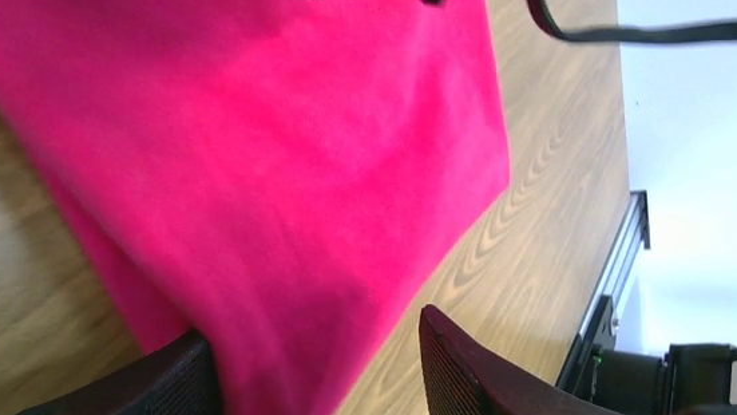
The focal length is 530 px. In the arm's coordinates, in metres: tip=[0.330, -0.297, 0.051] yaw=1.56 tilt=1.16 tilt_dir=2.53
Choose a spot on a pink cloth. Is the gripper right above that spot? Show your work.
Pink cloth: pixel (264, 162)
Going straight down, the gripper lands at: (293, 312)
Gap right in the image ≈ -0.006 m
Gap up in the image ≈ 0.045 m
Image right, in the arm's axes = (cos(yaw), sin(yaw)) = (cos(1.56), sin(1.56)) = (0.011, 1.000)
Image up, in the arm's axes = (-sin(yaw), cos(yaw)) = (-1.000, 0.011)
Move = gap right * image right + gap up * image up = -0.006 * (0.011, 1.000) + 0.045 * (-1.000, 0.011) = (-0.045, -0.006) m
Target = tip + move = (0.330, -0.297) + (-0.045, -0.006) = (0.285, -0.303) m
Distance to move = sqrt((-0.045)^2 + (-0.006)^2) = 0.045 m
Lined up (within 0.02 m)? 0.045 >= 0.02, so no
